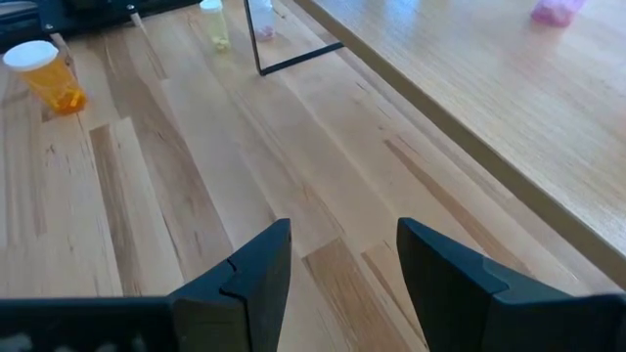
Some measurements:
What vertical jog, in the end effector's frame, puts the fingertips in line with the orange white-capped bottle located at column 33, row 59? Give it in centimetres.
Go 5.6 cm up.
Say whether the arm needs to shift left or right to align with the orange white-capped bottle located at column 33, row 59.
Left, that's it.
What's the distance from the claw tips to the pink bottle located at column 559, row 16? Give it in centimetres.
19.2 cm, roughly.
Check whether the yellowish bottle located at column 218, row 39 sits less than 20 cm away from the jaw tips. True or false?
false
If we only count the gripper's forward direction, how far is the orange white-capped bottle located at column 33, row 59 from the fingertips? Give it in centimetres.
Looks like 24.1 cm.
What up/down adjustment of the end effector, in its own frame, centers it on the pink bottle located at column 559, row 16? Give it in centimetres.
It's 8.0 cm up in the gripper's frame.
